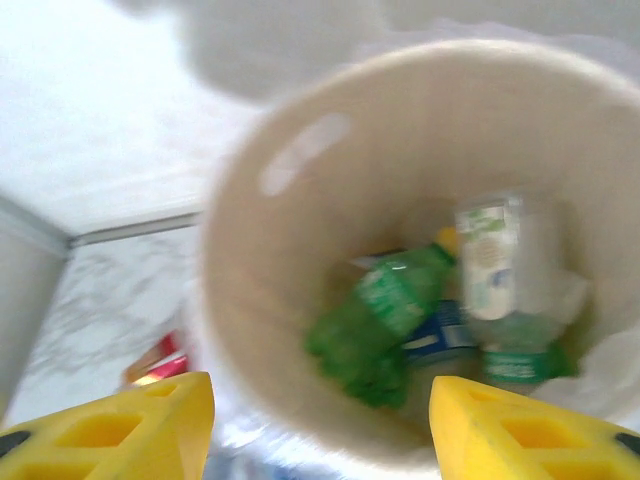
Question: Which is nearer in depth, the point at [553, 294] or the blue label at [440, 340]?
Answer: The point at [553, 294]

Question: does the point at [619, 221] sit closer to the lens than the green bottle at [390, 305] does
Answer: Yes

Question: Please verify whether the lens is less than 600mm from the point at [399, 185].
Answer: Yes

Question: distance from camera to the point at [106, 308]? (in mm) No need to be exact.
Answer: 681mm

